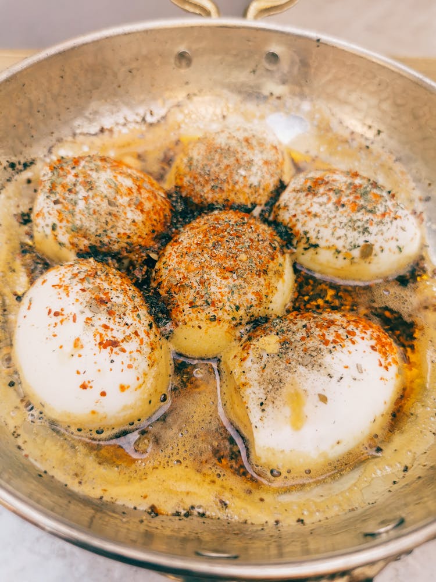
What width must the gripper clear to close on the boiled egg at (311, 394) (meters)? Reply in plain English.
Measured across, the boiled egg at (311, 394) comes to 0.047 m.
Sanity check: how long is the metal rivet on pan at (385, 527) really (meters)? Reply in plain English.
At its longest, the metal rivet on pan at (385, 527) measures roughly 0.011 m.
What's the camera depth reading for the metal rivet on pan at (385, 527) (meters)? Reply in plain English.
Seen from the camera, the metal rivet on pan at (385, 527) lies at a depth of 0.144 m.
